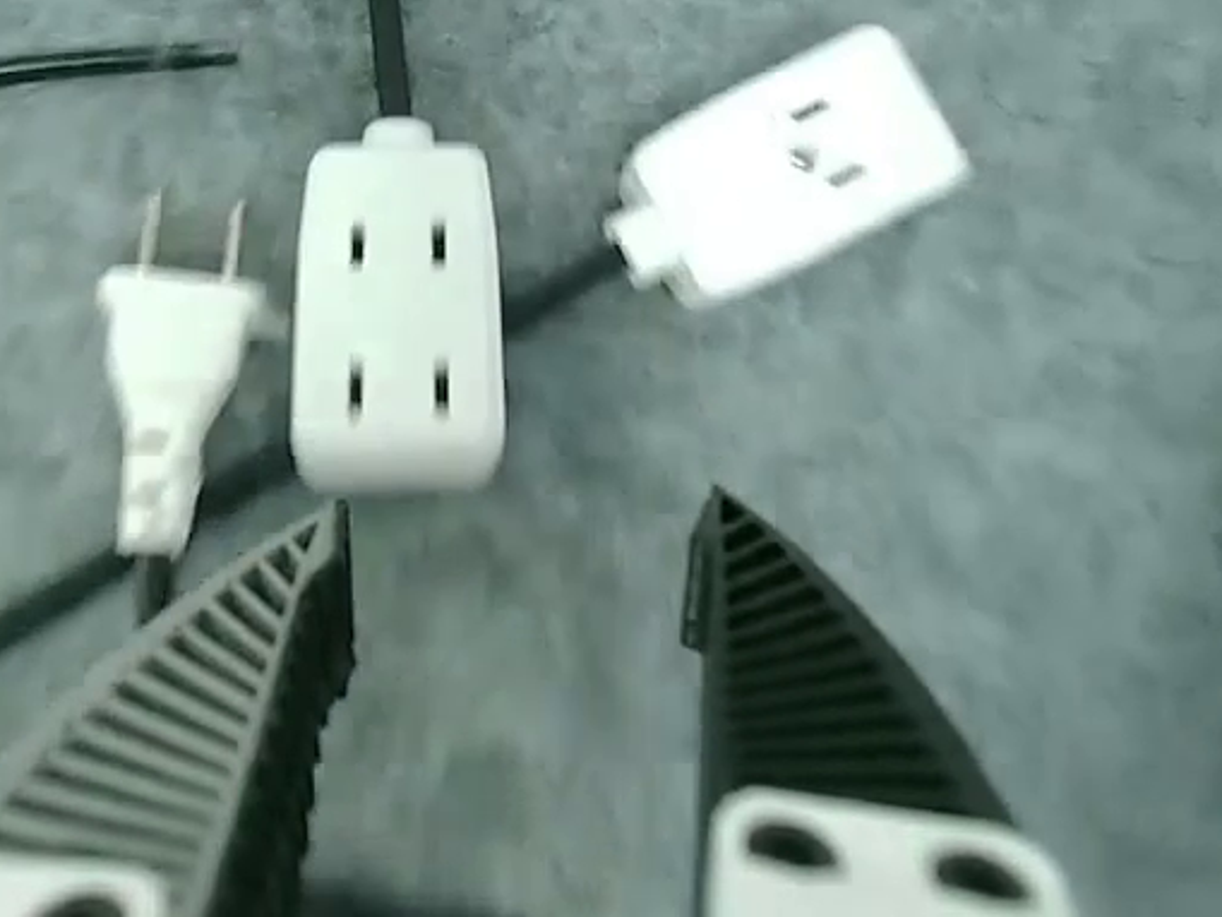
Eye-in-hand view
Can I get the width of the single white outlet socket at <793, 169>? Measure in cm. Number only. 3
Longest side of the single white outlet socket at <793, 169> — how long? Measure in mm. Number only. 58
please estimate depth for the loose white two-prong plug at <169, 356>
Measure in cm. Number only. 16
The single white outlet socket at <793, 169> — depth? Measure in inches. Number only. 7
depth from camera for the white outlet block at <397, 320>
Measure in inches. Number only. 6
